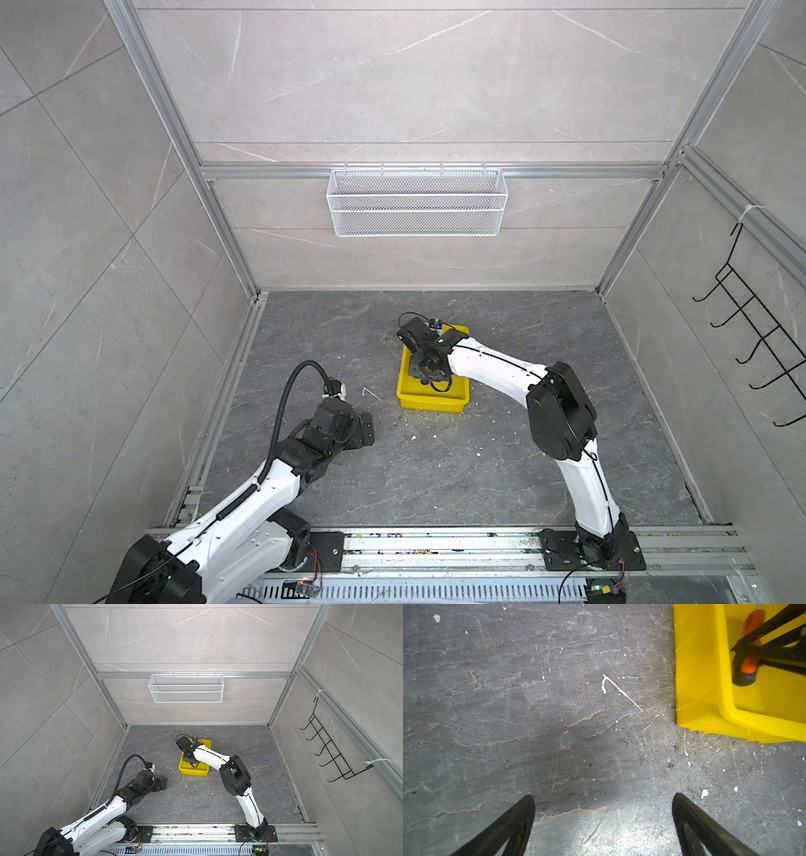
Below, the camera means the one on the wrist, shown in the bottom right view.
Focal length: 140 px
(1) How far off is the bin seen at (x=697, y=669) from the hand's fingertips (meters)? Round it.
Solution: around 0.17 meters
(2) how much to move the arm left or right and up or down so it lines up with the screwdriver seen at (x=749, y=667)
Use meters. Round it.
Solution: right by 0.17 meters, up by 0.07 meters
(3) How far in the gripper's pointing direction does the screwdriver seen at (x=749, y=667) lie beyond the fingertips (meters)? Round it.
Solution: around 0.11 meters
